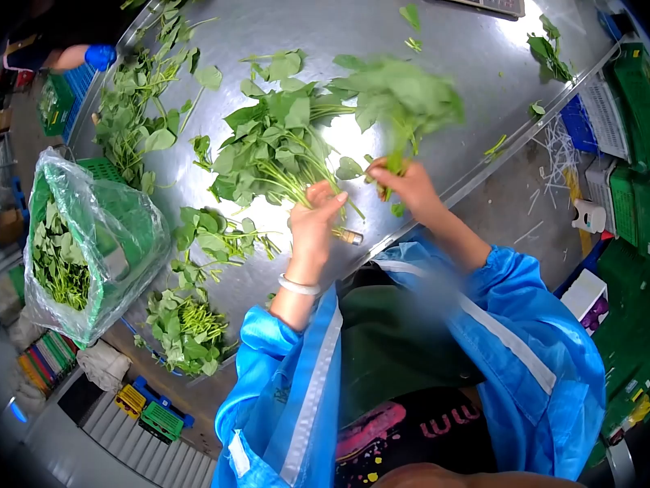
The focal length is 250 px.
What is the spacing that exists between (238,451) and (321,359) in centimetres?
13.7

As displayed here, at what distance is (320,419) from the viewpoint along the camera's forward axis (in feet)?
0.626

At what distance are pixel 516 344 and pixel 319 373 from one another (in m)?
0.198

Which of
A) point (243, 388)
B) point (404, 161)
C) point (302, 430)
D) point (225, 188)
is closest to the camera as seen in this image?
point (302, 430)

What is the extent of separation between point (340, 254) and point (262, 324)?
0.893 ft

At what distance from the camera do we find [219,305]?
28.20 inches

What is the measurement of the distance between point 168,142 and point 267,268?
453 mm

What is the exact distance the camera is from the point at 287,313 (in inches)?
14.77

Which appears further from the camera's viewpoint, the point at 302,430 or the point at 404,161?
the point at 404,161

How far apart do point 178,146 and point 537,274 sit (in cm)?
83.9

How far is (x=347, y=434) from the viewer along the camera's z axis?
18.4 centimetres

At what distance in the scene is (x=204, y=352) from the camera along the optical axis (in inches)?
27.13

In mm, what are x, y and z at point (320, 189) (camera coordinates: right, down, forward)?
(-7, -90, 414)

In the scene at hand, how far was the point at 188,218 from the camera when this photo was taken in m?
0.618

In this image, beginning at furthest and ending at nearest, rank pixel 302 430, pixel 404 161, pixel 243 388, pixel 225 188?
pixel 225 188, pixel 404 161, pixel 243 388, pixel 302 430

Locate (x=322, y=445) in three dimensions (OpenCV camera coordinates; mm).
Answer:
(-3, 175, 166)

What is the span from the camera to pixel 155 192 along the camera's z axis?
24.13 inches

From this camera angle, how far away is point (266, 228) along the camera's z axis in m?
0.606

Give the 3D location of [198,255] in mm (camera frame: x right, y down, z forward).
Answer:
(-364, 31, 656)

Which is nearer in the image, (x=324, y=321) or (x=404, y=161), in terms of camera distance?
(x=324, y=321)

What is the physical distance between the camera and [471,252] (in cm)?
34.0

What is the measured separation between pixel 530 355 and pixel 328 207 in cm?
33.8

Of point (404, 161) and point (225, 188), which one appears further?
point (225, 188)
